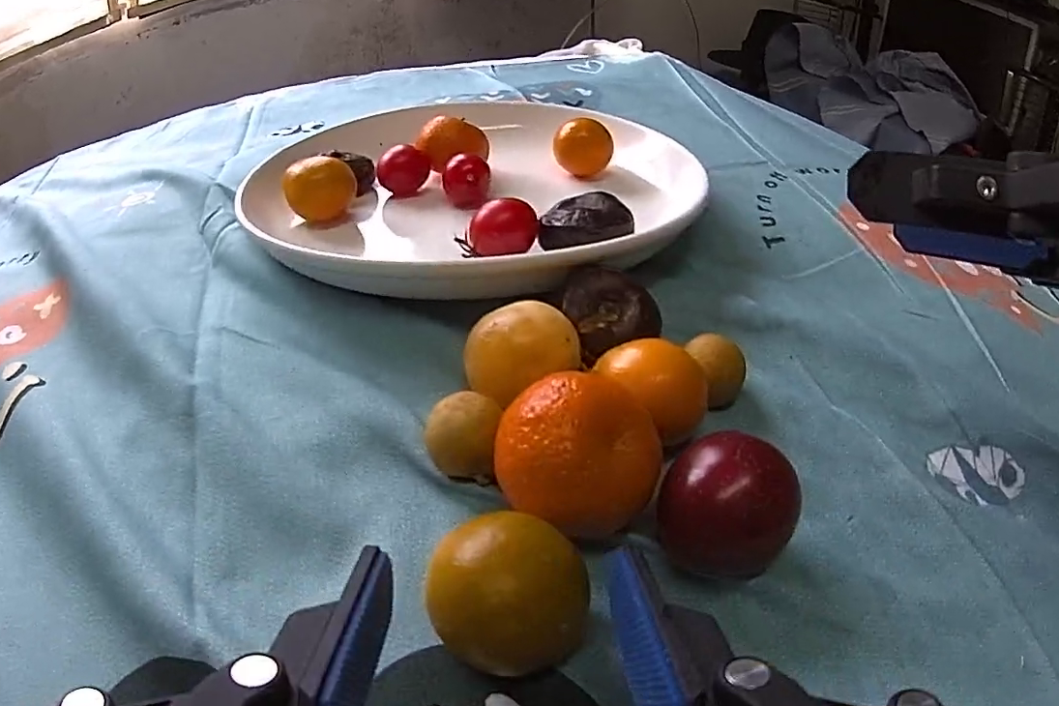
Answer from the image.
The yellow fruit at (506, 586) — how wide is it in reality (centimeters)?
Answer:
3.8 centimeters.
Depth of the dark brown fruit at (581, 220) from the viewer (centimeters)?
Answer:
24.5 centimeters.
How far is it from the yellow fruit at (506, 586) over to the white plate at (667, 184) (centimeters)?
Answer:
27.1 centimeters.
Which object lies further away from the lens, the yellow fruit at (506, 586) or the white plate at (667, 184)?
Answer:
The white plate.
